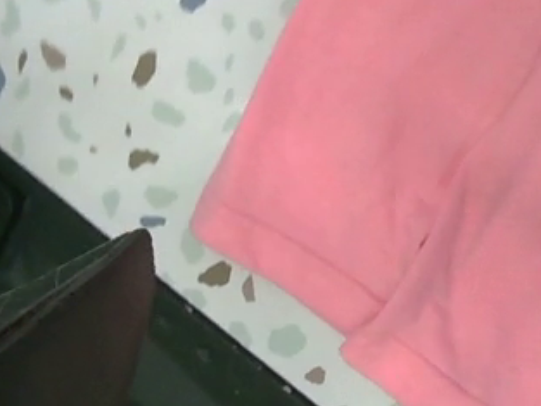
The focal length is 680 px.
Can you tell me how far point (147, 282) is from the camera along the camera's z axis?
0.152 metres

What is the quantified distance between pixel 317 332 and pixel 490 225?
0.331ft

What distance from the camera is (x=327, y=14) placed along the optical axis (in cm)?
31.6

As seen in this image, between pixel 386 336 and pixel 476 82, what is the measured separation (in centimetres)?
12.3

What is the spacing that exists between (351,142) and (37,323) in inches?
9.13

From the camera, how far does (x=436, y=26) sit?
29.4 centimetres

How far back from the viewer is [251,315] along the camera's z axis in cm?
35.1

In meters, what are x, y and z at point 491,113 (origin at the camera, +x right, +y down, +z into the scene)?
(0.097, -0.039, 0.288)

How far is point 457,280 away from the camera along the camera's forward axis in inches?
11.90

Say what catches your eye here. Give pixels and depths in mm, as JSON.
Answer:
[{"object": "hem", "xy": [370, 310], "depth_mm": 322}]

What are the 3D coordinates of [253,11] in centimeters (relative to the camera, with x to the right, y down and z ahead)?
(-0.8, -9.4, 33.3)

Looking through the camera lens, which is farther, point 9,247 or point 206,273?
point 9,247

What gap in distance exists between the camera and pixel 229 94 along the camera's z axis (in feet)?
1.128

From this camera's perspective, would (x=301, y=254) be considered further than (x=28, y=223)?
No

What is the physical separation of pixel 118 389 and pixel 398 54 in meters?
0.216

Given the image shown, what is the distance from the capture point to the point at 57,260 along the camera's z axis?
0.398 metres

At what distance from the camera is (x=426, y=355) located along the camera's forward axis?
0.308 metres

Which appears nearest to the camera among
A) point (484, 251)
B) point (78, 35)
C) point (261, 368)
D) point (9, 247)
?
point (484, 251)
